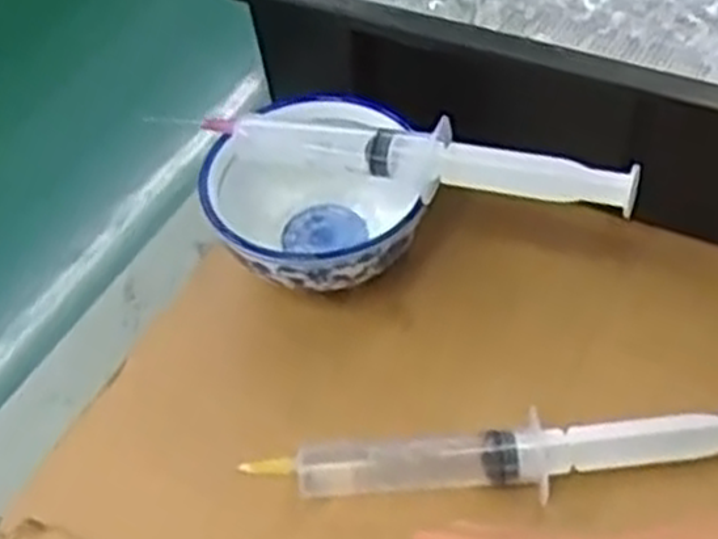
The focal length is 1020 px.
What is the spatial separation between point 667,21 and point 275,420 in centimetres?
31.6

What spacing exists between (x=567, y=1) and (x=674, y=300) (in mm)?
210

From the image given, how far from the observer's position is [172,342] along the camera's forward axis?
1.432ft

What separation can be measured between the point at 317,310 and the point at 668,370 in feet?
0.52

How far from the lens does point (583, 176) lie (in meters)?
0.41

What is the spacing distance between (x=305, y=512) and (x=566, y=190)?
163 millimetres

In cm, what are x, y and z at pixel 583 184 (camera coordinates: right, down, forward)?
(8.9, -3.4, 40.7)

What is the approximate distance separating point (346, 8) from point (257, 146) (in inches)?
2.88

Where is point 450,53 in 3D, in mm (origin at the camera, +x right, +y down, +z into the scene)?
(40, -94, 446)

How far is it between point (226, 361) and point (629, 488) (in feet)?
0.57

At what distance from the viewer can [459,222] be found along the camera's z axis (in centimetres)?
47.2

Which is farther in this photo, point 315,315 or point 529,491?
point 315,315

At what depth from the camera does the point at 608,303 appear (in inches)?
18.30

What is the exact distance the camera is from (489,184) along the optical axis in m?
0.42

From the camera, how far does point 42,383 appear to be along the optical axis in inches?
17.70

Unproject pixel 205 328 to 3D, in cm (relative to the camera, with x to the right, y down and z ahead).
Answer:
(-6.7, 2.6, 44.0)

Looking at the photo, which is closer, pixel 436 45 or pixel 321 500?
pixel 321 500

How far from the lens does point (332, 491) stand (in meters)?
0.39

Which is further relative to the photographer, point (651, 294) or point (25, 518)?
point (651, 294)

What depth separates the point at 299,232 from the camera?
479 mm

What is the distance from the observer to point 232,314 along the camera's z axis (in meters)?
0.44
